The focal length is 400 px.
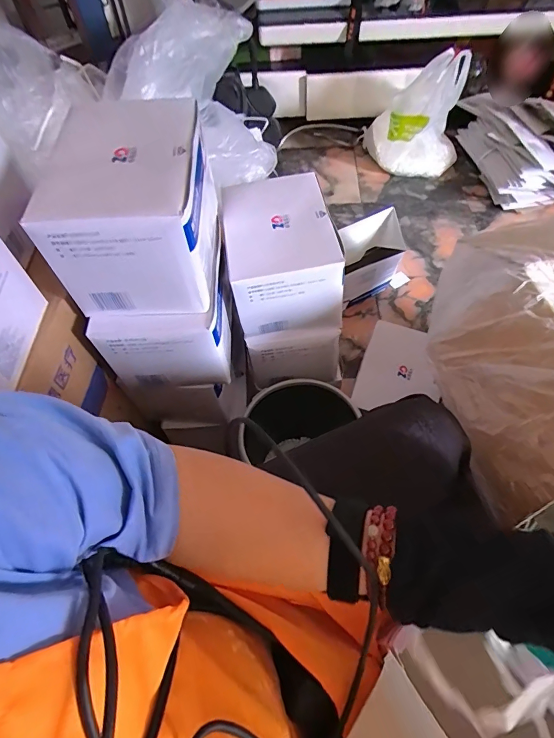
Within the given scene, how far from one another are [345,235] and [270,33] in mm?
955

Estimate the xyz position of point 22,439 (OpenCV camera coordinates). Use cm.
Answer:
(-13.6, 3.8, 21.5)

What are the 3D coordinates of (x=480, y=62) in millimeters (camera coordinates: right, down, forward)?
(826, -1242, 1627)

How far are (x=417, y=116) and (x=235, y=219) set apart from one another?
3.562ft

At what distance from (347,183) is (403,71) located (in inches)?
20.23

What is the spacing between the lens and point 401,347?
953mm

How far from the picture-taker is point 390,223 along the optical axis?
126.0cm

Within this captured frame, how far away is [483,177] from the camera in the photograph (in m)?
1.512

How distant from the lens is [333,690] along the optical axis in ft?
1.012

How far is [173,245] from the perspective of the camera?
499 mm

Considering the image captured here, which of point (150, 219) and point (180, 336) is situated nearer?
point (150, 219)

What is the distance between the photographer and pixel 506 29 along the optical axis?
1510mm

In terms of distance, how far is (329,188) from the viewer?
5.019 ft

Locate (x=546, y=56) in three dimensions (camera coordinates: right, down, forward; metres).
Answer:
(1.056, -1.222, 1.571)

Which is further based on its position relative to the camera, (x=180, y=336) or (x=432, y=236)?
(x=432, y=236)

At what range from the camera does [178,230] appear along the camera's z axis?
1.576 feet

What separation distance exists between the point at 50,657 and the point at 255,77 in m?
1.927

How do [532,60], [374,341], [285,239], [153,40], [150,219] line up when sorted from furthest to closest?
[532,60] > [153,40] > [374,341] > [285,239] > [150,219]

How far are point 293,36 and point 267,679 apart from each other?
1.972m

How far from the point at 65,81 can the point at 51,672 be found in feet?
5.391

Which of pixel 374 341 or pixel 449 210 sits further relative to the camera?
pixel 449 210

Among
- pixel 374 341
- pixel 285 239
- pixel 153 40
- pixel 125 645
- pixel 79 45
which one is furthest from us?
pixel 79 45

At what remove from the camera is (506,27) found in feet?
5.011
